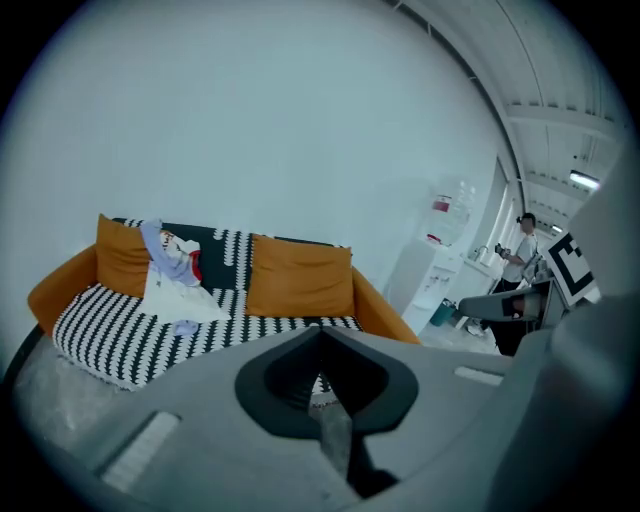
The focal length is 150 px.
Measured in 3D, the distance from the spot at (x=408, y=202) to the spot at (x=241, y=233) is 42.6 inches.
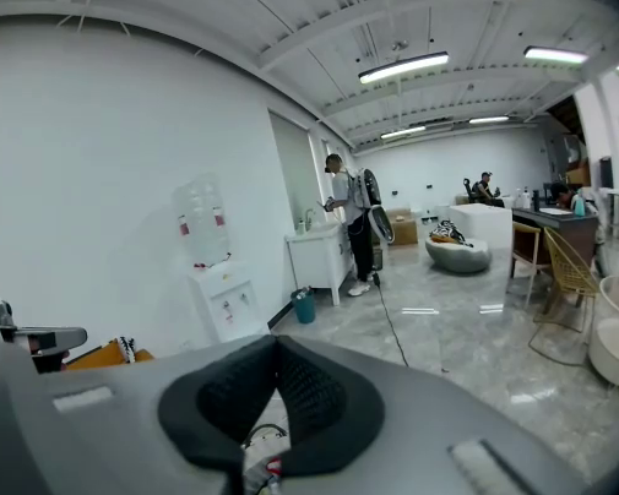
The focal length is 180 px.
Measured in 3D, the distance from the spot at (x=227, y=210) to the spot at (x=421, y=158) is 202.5 inches.
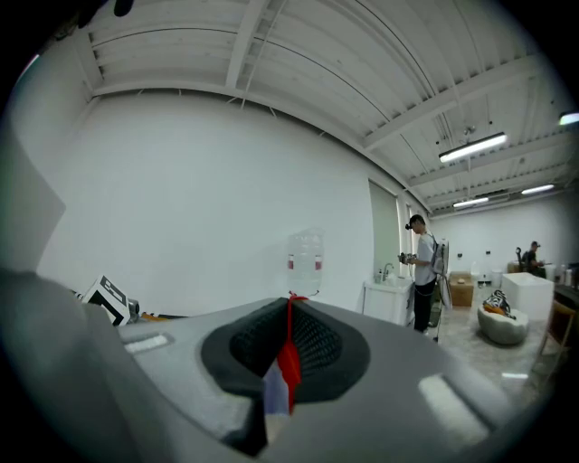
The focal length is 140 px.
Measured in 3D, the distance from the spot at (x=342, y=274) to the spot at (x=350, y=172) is 53.6 inches.
